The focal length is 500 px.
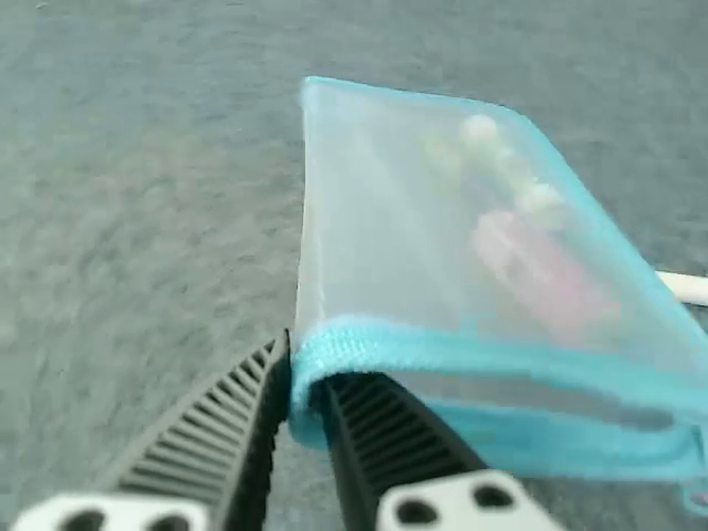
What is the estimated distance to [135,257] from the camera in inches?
9.09

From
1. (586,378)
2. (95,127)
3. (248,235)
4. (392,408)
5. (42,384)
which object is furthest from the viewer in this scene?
(95,127)

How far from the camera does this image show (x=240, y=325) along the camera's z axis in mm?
209

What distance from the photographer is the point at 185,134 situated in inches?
10.90

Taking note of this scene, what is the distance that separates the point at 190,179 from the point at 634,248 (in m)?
0.215

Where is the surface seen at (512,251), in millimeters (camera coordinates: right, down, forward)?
(67, -6, 208)

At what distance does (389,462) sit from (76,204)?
0.227 meters

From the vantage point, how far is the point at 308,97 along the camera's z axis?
269mm

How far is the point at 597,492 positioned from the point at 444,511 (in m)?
0.126

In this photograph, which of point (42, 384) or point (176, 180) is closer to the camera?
point (42, 384)

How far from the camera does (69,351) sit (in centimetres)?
20.6

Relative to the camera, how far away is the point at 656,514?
6.45 inches

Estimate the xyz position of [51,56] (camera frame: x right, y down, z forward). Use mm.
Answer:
(-195, -136, 325)

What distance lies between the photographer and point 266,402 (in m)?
0.104

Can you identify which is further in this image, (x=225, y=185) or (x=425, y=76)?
(x=425, y=76)

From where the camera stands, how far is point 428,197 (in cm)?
22.1

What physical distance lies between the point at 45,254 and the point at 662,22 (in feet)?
1.289

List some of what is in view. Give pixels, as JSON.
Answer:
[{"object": "pouch", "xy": [443, 321]}]
